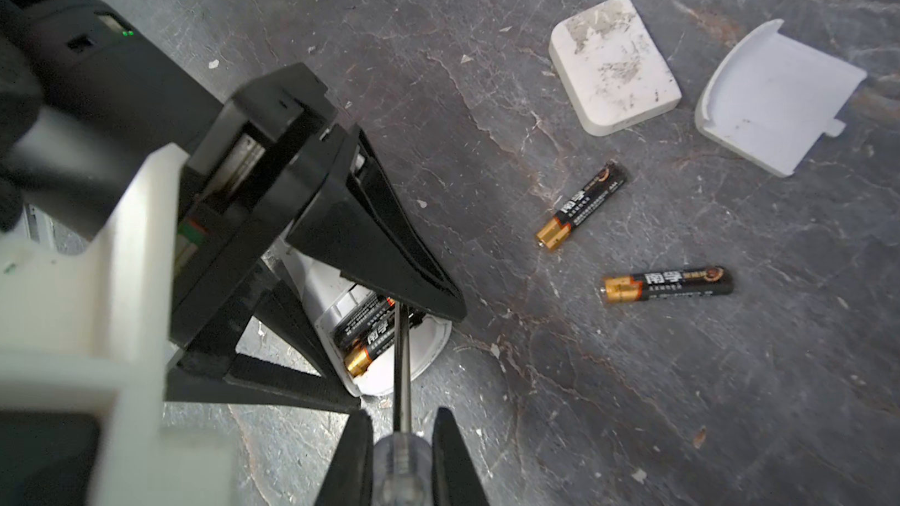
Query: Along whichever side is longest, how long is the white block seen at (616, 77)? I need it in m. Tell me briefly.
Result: Looks like 0.056 metres.
